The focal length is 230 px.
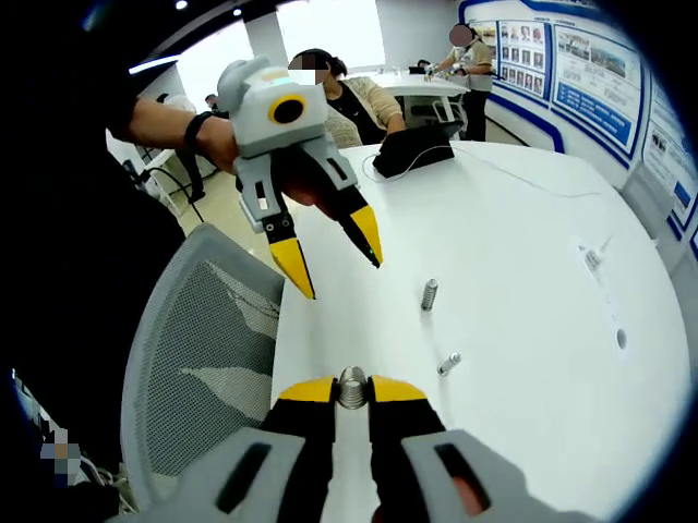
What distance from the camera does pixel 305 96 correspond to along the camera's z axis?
0.123 metres

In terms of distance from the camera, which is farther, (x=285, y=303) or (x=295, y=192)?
(x=285, y=303)

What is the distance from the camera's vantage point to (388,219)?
41.2 cm

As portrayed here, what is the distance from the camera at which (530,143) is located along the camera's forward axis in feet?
6.268

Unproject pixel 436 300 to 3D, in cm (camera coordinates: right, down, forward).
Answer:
(11.5, 4.2, 30.1)

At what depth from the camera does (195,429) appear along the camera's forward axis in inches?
7.47

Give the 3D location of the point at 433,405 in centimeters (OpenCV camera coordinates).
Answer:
(9.2, 15.7, 22.0)

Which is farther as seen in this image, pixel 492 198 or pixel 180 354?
pixel 492 198

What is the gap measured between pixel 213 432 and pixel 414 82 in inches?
98.07

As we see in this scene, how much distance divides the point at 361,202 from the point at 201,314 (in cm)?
24.8

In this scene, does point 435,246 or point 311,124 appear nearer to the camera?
point 311,124

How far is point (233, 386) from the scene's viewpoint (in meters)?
0.267

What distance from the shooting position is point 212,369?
0.246 meters

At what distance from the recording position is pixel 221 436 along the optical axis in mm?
219

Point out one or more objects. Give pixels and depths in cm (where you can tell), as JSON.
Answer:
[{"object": "pin", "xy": [429, 293], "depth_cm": 26.1}, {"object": "spring", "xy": [351, 386]}]

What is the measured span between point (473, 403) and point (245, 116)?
35.2 cm

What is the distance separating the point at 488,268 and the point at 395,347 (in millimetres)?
191

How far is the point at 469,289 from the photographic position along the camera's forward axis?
30.2 cm
